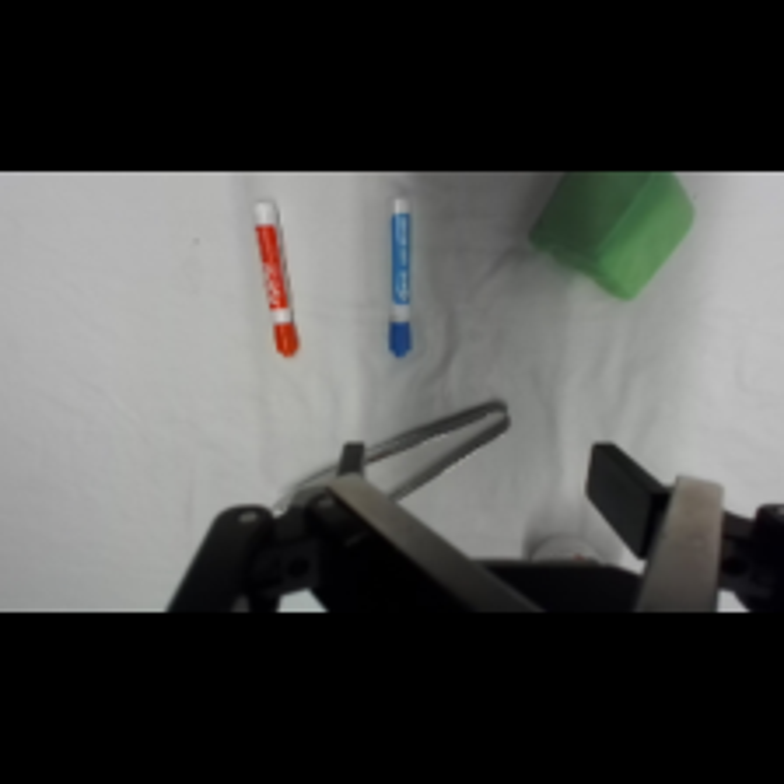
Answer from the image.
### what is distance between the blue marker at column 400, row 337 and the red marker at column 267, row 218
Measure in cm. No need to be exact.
15 cm

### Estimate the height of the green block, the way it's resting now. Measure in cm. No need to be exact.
5 cm

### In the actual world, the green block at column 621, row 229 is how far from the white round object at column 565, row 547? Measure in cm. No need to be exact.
29 cm

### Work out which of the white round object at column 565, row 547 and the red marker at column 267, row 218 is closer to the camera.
the red marker

